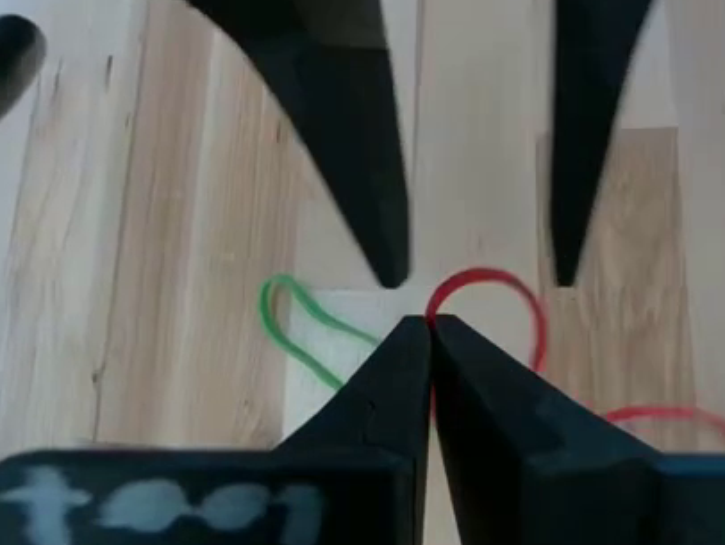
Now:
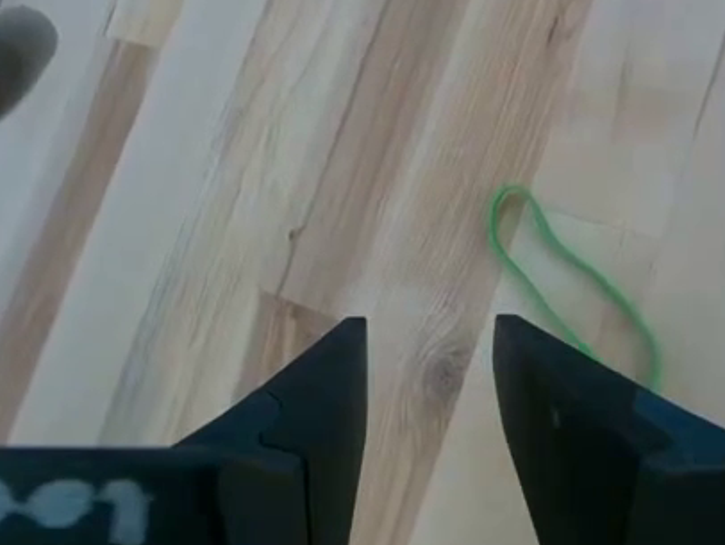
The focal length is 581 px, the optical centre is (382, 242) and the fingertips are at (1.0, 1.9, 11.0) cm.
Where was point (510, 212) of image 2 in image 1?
[281, 300]
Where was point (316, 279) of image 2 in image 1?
[127, 413]
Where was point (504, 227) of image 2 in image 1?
[280, 315]
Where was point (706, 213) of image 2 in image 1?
[438, 256]
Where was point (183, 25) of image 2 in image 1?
out of view
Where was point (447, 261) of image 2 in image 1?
[238, 361]
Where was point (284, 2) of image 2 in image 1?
[41, 156]
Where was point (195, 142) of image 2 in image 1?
out of view
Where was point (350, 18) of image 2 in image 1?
[103, 160]
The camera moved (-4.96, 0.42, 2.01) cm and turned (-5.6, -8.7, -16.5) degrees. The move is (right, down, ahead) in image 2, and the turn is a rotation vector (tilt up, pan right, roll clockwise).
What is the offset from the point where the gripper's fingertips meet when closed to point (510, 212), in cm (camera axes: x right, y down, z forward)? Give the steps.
Match in image 1: (281, 300)
Lens distortion: small
Without the rotation = (281, 300) rotated by (5.6, 8.7, 16.5) degrees = (365, 225)
Parallax in x = 365 - 510 = -145 px
Pixels from centre = 365 - 382 = -17 px
Depth = (focal length · move right - pixels from centre · move ahead) / parallax = (581 · (-4.96) - (-17) · 2.01) / (-145) = (-2881.76 - (-34.17)) / (-145) = -2847.59 / (-145) = 19.6 cm
Right of the camera = (x - centre x) · depth / focal length = (510 - 382) · 19.6 / 581 = 4.3 cm
Down from the camera = (y - centre y) · depth / focal length = (212 - 242) · 19.6 / 581 = -1.0 cm
Offset = (right, down, depth) - fingertips = (4.3, -1.0, 19.6) - (1.0, 1.9, 11.0) = (3.3, -2.9, 8.6) cm
Would closing now pinch that exact spot? no
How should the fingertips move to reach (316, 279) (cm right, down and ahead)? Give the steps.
Match in image 1: (127, 413)
Lens distortion: small
Without the rotation = (127, 413) rotated by (5.6, 8.7, 16.5) degrees = (202, 285)
Parallax in x = 202 - 316 = -114 px
Pixels from centre = 202 - 382 = -180 px
Depth = (focal length · move right - pixels from centre · move ahead) / parallax = (581 · (-4.96) - (-180) · 2.01) / (-114) = (-2881.76 - (-361.8)) / (-114) = -2519.96 / (-114) = 22.1 cm
Right of the camera = (x - centre x) · depth / focal length = (316 - 382) · 22.1 / 581 = -2.5 cm
Down from the camera = (y - centre y) · depth / focal length = (279 - 242) · 22.1 / 581 = 1.4 cm
Offset = (right, down, depth) - fingertips = (-2.5, 1.4, 22.1) - (1.0, 1.9, 11.0) = (-3.5, -0.5, 11.1) cm
Would closing now pinch that exact spot? no
